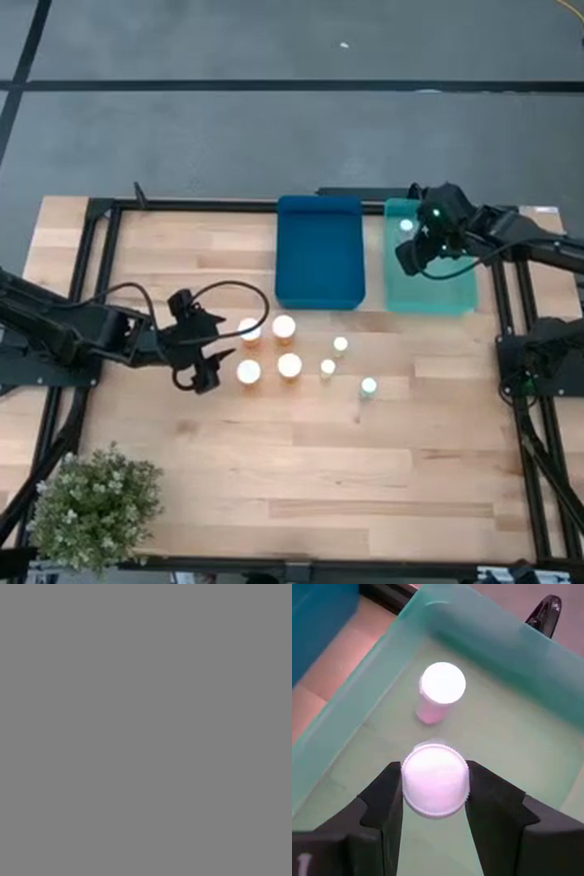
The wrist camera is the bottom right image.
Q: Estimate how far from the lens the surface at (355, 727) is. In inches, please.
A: 7.9
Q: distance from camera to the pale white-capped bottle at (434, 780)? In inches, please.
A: 3.7
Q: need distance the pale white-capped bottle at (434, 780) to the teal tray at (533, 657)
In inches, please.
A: 5.5
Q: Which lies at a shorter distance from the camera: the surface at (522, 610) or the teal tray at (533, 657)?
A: teal tray at (533, 657)
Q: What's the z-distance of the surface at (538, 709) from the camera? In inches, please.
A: 9.2
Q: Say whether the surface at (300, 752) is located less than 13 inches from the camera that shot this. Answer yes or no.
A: yes
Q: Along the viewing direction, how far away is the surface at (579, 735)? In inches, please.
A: 9.2
